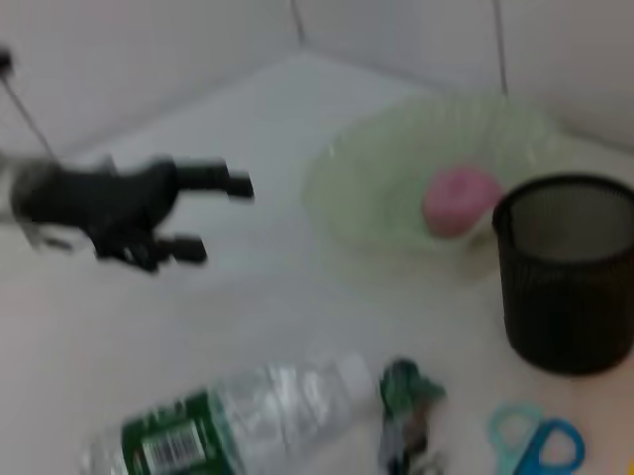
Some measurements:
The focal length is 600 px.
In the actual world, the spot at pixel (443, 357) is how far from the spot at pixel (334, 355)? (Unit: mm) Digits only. 80
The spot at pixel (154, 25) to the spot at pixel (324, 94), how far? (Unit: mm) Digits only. 241
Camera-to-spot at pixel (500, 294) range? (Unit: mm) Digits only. 451
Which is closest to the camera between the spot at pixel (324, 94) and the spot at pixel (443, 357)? spot at pixel (443, 357)
